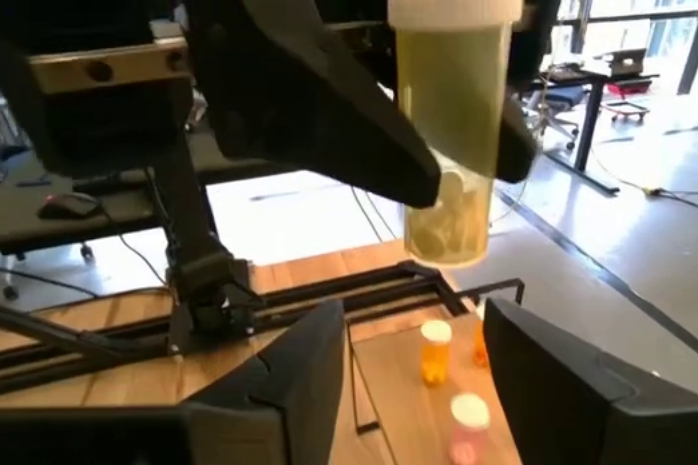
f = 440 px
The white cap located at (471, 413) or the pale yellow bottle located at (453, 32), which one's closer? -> pale yellow bottle
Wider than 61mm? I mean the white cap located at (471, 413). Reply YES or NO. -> NO
